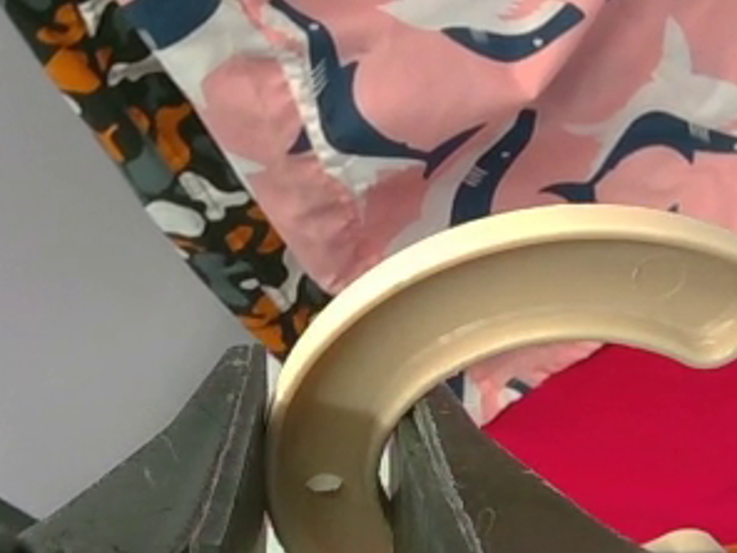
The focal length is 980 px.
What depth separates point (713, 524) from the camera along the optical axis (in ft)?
1.610

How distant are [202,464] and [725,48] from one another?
0.523m

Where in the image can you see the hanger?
(521, 295)

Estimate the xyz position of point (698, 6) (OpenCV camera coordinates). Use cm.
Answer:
(18.0, -14.8, 53.6)

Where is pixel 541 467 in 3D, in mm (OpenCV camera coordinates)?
(98, 108, 562)

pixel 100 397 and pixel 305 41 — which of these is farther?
pixel 100 397

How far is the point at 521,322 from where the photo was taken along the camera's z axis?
118 mm

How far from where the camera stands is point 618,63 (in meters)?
0.546

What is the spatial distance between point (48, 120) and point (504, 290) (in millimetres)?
620

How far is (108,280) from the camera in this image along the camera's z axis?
0.739m

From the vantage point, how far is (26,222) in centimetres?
68.6

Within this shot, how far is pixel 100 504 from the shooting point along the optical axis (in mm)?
84

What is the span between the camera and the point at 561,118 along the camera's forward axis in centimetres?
54.6

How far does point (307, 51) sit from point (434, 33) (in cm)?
6.5

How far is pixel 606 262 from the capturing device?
0.370ft

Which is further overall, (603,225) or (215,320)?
(215,320)

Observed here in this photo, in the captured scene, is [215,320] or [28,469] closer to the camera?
[28,469]

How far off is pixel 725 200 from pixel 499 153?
0.136m
